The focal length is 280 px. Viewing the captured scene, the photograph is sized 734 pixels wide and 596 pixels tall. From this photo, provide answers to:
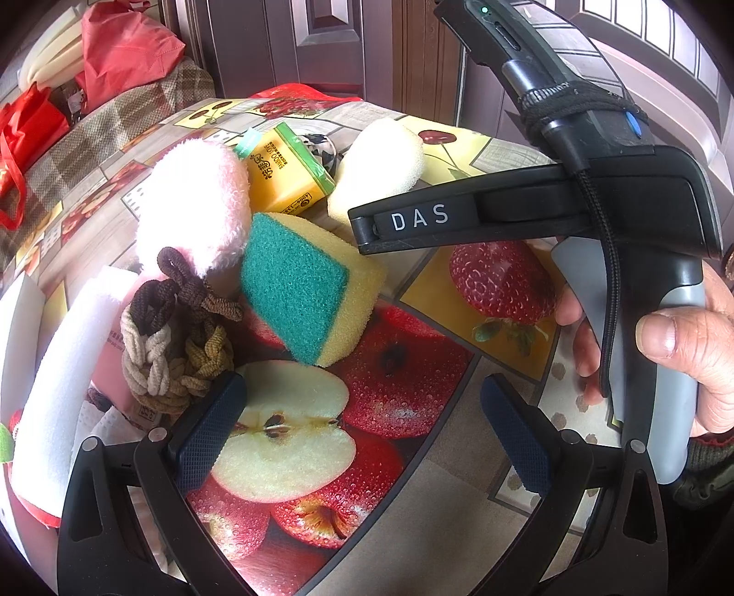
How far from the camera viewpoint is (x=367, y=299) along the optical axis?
10.3 centimetres

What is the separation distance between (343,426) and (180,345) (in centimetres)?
7.5

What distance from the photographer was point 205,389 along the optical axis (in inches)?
3.71

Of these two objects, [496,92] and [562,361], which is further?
[496,92]

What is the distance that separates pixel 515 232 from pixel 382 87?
619 millimetres

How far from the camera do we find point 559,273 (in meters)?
0.150

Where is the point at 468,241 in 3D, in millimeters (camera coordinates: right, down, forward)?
(32, -18, 80)

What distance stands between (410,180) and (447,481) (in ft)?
0.440

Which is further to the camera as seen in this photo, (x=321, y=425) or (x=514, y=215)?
(x=321, y=425)

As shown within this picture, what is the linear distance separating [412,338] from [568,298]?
0.243 ft

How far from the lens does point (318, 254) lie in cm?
9.4

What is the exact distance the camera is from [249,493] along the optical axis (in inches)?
3.37

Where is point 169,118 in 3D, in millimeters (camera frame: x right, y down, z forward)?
(-413, -387, 399)

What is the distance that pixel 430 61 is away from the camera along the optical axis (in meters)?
0.309

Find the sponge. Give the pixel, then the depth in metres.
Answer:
(303, 289), 0.098 metres

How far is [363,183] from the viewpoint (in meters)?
0.128

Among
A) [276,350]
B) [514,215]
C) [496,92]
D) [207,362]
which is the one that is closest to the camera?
[514,215]

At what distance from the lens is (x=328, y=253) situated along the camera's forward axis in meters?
0.095
